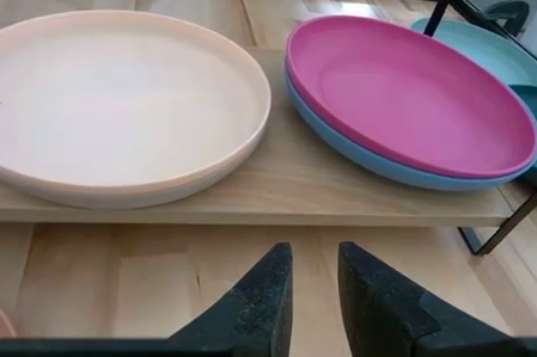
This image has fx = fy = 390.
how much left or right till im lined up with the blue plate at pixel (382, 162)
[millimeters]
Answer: right 47
